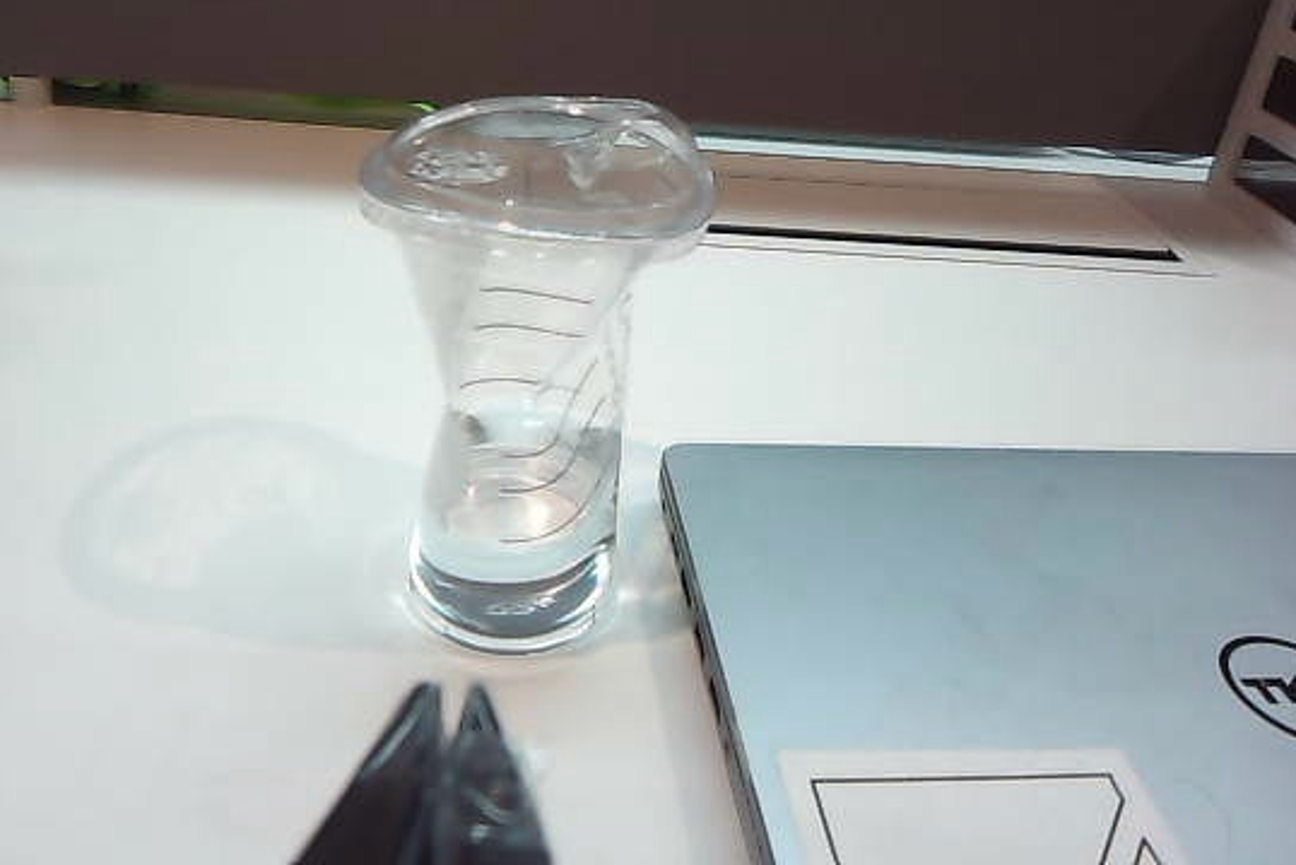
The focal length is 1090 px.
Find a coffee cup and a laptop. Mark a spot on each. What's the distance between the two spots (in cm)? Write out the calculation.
Coffee cup: pixel (531, 372), depth ≈ 28.6 cm
Laptop: pixel (1020, 634), depth ≈ 31.4 cm
Gap across the image ≈ 15.9 cm
Depth gap = 31.4 - 28.6 = 2.8 cm
Distance = sqrt(gap across the image^2 + depth gap^2) = sqrt(15.9^2 + 2.8^2) = 16.1 cm
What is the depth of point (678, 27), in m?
0.681
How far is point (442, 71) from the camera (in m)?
0.696
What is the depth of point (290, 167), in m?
0.647
